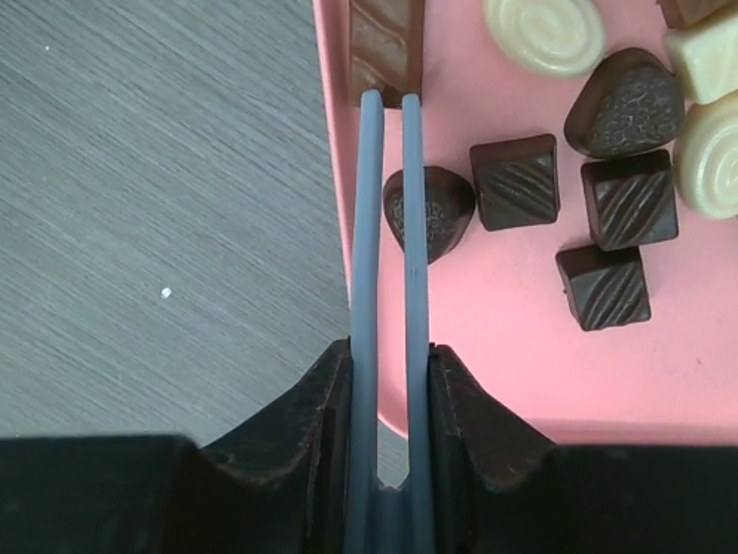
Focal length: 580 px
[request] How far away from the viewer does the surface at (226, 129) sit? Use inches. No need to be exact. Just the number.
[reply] 8
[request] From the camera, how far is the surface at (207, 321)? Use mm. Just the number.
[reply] 239
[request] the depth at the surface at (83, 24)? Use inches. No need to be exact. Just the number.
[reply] 8
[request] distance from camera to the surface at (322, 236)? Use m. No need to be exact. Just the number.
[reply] 0.21
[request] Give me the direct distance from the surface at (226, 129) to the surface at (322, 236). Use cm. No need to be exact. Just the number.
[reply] 5
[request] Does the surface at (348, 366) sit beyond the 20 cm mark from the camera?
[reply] No.
